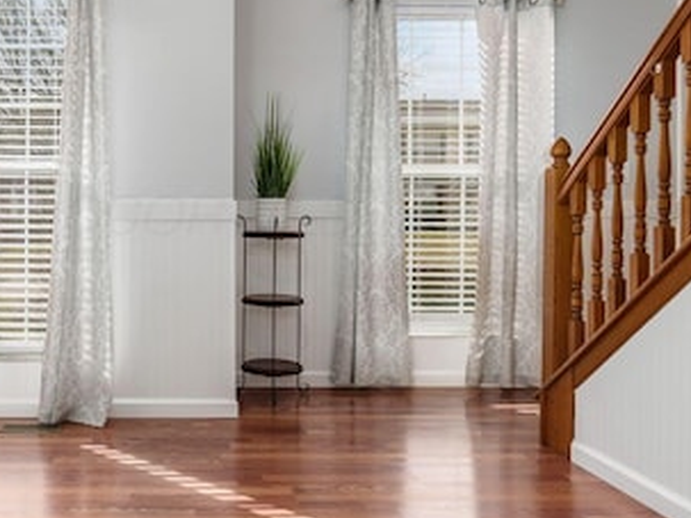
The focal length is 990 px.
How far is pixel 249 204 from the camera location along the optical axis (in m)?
5.54

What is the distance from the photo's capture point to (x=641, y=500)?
3.54 metres

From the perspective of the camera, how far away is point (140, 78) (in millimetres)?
4715

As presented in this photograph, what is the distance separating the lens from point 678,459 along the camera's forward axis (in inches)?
133

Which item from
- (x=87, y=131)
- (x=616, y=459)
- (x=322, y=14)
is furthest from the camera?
(x=322, y=14)

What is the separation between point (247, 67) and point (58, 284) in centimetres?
182

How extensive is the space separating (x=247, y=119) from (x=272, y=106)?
6.5 inches

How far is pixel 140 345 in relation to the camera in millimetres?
4798

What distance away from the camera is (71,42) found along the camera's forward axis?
14.9 feet

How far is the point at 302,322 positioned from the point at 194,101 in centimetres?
154

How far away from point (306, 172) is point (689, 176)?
8.80ft

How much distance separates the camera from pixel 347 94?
5613 millimetres

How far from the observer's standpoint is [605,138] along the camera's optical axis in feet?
13.0

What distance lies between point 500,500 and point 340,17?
10.4 feet

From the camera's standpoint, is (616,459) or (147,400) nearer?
(616,459)

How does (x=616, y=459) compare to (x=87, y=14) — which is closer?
(x=616, y=459)

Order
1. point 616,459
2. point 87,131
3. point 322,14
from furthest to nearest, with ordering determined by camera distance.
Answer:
point 322,14
point 87,131
point 616,459

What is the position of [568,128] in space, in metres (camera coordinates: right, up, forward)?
(1.27, 0.76, 5.93)

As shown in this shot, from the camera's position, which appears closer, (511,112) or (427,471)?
(427,471)

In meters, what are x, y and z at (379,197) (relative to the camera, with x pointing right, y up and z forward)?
(0.18, 0.35, 5.61)

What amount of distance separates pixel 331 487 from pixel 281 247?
2.24 metres

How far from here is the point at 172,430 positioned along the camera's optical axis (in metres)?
4.51

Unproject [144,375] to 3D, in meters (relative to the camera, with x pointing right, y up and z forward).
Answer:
(-0.99, -0.57, 4.81)
